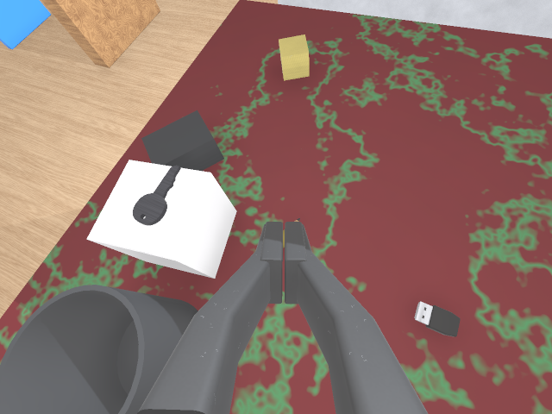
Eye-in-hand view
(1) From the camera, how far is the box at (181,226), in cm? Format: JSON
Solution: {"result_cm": 17.4}
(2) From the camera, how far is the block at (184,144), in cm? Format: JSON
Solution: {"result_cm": 25.4}
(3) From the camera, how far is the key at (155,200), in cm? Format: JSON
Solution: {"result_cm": 18.0}
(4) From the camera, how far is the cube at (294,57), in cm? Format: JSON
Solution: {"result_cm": 29.3}
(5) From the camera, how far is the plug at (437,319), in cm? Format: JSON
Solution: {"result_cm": 19.0}
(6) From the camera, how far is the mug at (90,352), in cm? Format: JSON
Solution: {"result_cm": 18.7}
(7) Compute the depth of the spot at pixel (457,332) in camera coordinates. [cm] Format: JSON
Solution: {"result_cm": 18.6}
